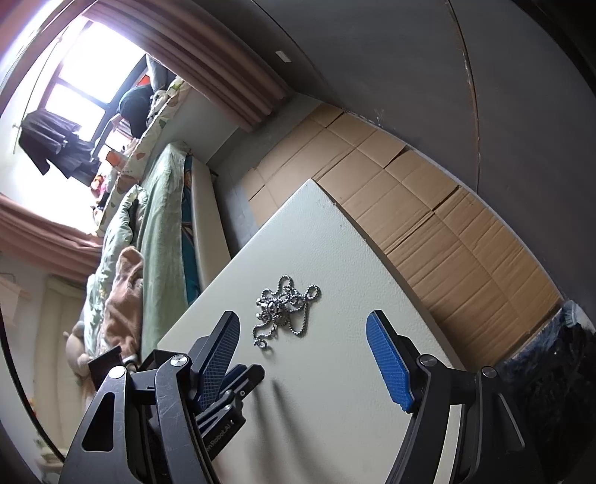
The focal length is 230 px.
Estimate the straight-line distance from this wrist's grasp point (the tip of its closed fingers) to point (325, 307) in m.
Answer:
0.072

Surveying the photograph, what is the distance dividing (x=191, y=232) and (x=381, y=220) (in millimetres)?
693

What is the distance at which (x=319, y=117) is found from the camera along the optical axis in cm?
105.3

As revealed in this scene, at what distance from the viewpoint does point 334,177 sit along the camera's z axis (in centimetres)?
85.1

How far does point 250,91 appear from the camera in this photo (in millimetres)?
1143

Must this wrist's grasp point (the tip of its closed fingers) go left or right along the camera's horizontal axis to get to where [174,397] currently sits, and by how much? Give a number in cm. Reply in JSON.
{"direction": "left", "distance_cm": 4.2}

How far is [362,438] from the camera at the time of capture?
5.31 inches

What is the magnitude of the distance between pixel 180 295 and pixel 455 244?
2.445 ft

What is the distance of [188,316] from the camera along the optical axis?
33.8 cm

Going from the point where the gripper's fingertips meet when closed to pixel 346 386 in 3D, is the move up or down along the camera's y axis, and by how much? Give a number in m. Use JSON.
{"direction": "down", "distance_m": 0.068}

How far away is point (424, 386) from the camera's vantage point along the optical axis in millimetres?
63

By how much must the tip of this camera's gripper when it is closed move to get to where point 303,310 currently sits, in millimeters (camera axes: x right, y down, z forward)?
(1, 14, 83)

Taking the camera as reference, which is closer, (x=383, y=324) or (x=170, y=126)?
(x=383, y=324)

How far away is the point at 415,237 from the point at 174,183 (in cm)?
100.5

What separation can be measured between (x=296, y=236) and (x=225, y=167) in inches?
58.34

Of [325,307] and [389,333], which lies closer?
[389,333]

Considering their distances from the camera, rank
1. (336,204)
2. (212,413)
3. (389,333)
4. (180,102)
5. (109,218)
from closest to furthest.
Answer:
(389,333), (212,413), (336,204), (180,102), (109,218)

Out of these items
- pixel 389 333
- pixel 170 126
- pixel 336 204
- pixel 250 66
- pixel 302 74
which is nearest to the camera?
pixel 389 333

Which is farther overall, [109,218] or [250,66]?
[109,218]

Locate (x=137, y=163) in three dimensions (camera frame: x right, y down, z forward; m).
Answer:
(-1.191, -0.677, 1.254)

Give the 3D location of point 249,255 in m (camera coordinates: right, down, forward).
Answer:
(-0.066, -0.001, 0.287)

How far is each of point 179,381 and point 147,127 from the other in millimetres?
1904

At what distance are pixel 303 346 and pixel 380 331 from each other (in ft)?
0.391

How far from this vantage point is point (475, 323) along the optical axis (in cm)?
41.9

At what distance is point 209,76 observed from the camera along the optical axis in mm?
958

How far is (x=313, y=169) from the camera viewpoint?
0.941 metres

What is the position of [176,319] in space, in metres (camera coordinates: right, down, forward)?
(-0.303, 0.154, 0.485)
